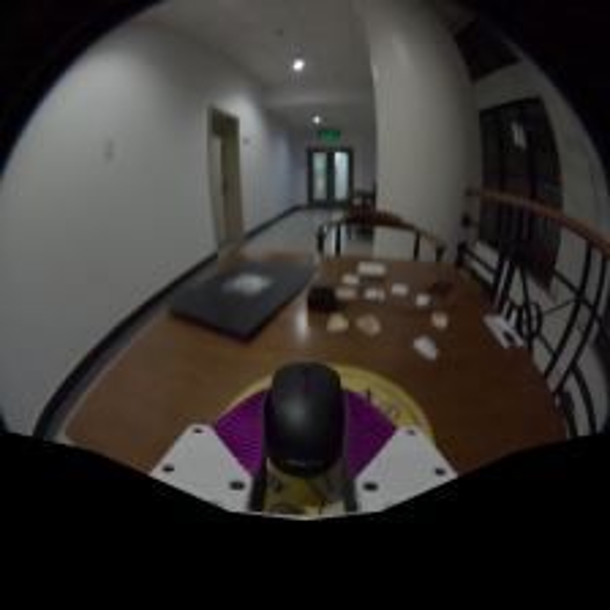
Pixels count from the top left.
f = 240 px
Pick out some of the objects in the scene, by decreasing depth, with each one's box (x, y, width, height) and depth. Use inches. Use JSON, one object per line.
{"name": "wooden chair", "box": [316, 210, 131, 51], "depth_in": 50.9}
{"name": "small white object", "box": [357, 261, 30, 17], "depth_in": 22.3}
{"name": "small beige object", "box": [335, 286, 22, 14], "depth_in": 19.2}
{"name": "small white object", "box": [417, 294, 13, 14], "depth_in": 17.8}
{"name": "black laptop", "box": [169, 261, 150, 79], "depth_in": 17.2}
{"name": "small black box", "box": [308, 286, 30, 27], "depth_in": 16.1}
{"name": "small beige object", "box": [327, 313, 22, 19], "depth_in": 15.1}
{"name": "small beige object", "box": [357, 316, 24, 19], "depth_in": 15.1}
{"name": "small white object", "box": [485, 316, 41, 33], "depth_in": 14.2}
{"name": "small white object", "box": [414, 338, 24, 21], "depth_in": 12.8}
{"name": "yellow round mat", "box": [226, 362, 207, 153], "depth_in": 6.0}
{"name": "small white object", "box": [354, 428, 104, 84], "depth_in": 2.7}
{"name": "small white object", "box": [150, 425, 103, 87], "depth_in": 2.7}

